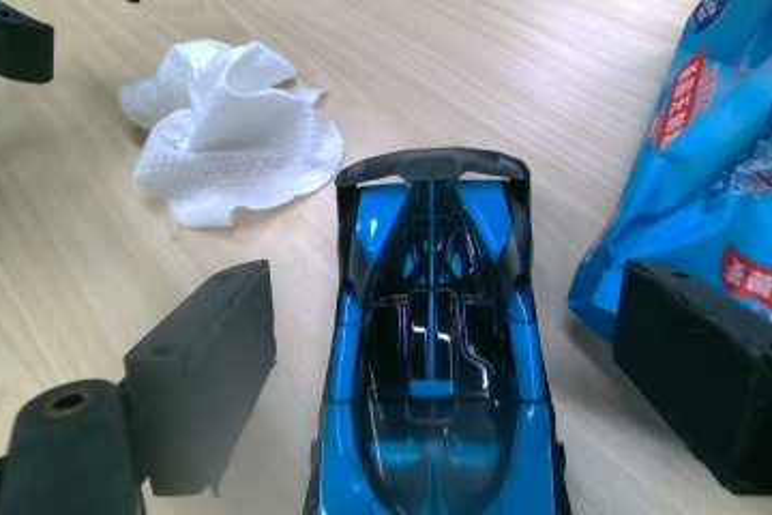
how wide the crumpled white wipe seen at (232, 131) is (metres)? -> The crumpled white wipe seen at (232, 131): about 0.097 m.
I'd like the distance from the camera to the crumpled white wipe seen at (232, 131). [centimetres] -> About 20.4 cm from the camera.
